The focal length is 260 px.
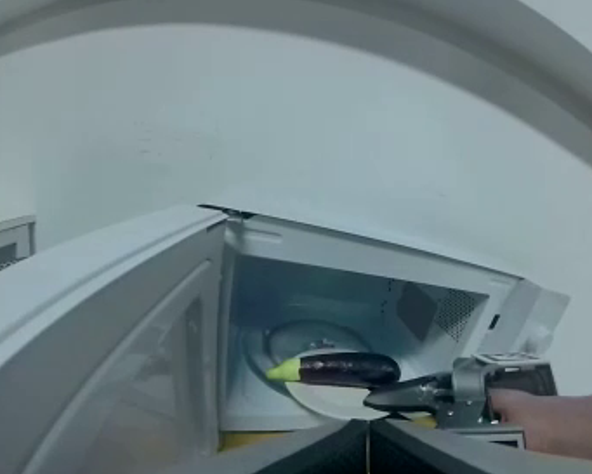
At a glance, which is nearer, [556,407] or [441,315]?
[556,407]

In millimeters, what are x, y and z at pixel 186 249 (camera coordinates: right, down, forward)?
(-50, 4, 122)

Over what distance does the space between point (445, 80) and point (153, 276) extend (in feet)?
2.13

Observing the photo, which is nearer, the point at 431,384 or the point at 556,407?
the point at 556,407

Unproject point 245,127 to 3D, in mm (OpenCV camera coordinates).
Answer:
(-116, -242, 598)

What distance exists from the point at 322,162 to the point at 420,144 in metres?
0.22

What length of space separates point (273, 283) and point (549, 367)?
1.438 ft

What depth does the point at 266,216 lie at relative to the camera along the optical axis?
7.84 inches

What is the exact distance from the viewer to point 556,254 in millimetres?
473

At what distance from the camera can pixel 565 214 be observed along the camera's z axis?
17.97 inches

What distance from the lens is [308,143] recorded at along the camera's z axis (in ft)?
1.89

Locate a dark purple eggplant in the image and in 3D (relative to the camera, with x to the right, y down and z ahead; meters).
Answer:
(339, 368), at (0.046, 0.155, 0.280)

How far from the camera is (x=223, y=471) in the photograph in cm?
6.0

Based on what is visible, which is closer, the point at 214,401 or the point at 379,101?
the point at 214,401

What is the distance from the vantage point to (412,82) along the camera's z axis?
1.671 feet

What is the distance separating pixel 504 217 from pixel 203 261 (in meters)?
0.64

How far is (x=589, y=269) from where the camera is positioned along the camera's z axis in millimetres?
449

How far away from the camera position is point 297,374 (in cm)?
28.5

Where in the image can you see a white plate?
(311, 396)
